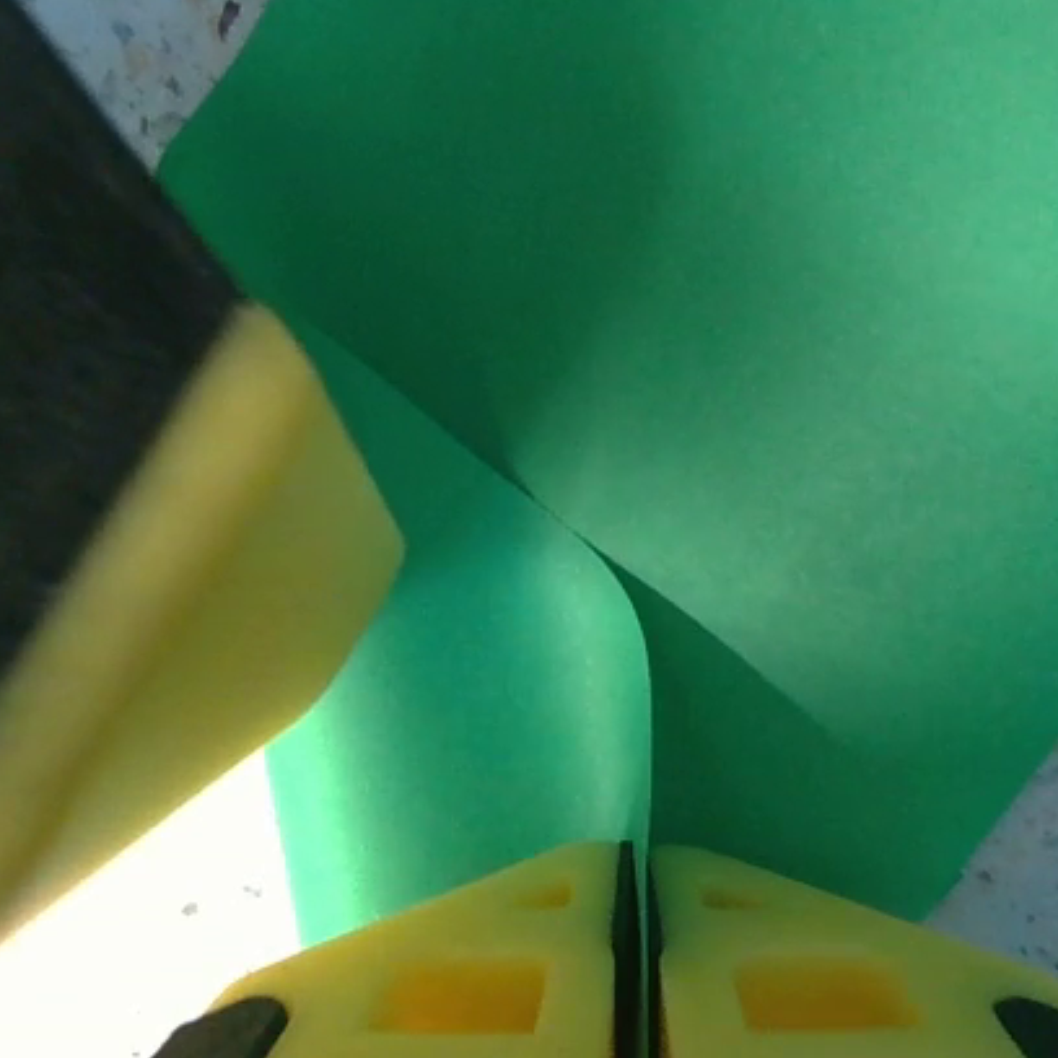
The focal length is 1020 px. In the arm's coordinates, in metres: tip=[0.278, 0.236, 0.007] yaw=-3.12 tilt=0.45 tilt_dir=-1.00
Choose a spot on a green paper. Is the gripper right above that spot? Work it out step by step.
Green paper: pixel (890, 252)
Spot straight below the gripper: (638, 888)
Error right in the image ≈ 0.022 m
Error up in the image ≈ 0.057 m
Image right, in the arm's axes = (cos(yaw), sin(yaw)) = (cos(-3.12), sin(-3.12)) = (-1.000, -0.022)
Image up, in the arm's axes = (-sin(yaw), cos(yaw)) = (0.022, -1.000)
Move = error right · image right + error up · image up = 0.022 · (-1.000, -0.022) + 0.057 · (0.022, -1.000) = (-0.021, -0.057) m
New position = tip + move = (0.278, 0.236) + (-0.021, -0.057) = (0.257, 0.179) m
Distance to move = √((-0.021)² + (-0.057)²) = 0.061 m
Lined up (within 0.02 m)? 0.061 ≥ 0.02, so no
